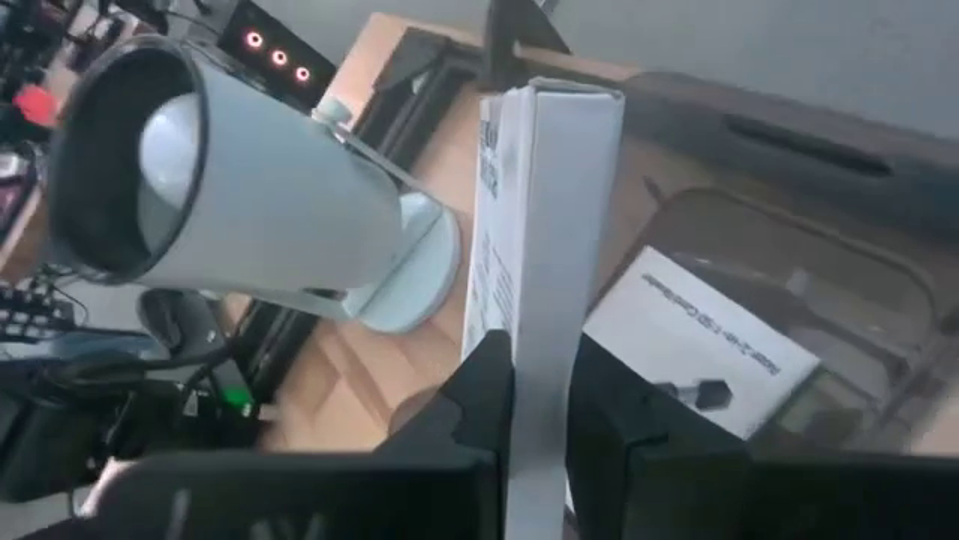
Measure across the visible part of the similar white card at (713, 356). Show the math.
True size ≈ 8.4 cm
Opposite edges: (613, 290), (782, 401)
Size in the image = √((782 − 613)² + (401 − 290)²) = 202 px
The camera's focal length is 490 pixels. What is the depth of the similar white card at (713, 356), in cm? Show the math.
Depth = focal length × true size ÷ size in the image = 490 × 8.4 ÷ 202 = 20.4 cm
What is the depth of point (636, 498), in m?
0.06
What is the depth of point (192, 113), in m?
0.20
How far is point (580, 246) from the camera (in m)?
0.08
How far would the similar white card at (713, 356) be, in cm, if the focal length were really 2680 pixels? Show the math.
Depth = focal length × true size ÷ size in the image = 2680 × 8.4 ÷ 202 = 111.4 cm
